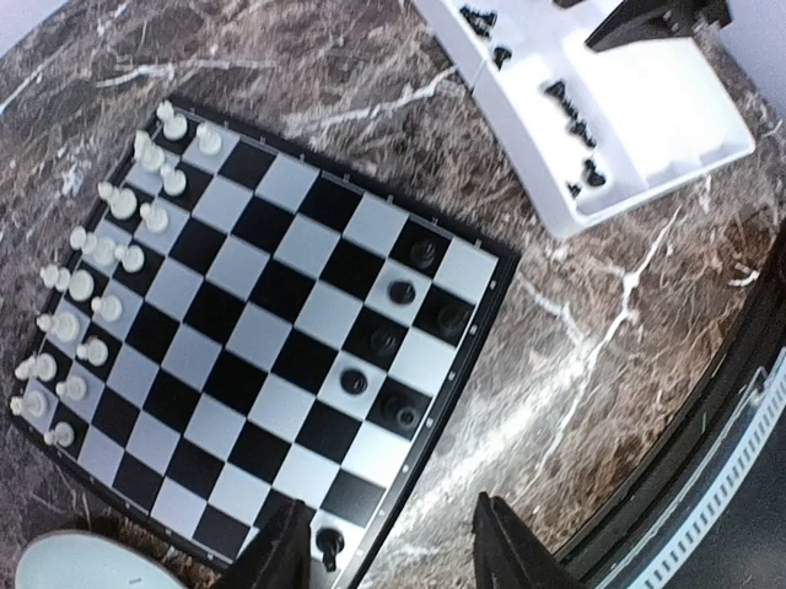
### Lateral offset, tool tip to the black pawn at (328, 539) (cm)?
Approximately 3.6 centimetres left.

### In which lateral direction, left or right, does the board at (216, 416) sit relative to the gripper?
Left, that's it.

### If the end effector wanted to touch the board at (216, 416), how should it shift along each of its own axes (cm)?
It's 10.4 centimetres left, 7.6 centimetres down and 12.3 centimetres forward in the gripper's frame.

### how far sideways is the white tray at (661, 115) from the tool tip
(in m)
0.251 metres right, roughly.

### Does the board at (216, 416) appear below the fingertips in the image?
No.

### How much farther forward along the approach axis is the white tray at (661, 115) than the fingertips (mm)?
282 millimetres ahead.

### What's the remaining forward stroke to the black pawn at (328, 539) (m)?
0.086 metres forward.

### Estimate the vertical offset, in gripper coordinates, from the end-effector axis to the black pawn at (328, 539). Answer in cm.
Move the gripper 14.3 centimetres down.

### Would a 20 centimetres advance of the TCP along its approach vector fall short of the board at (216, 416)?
no

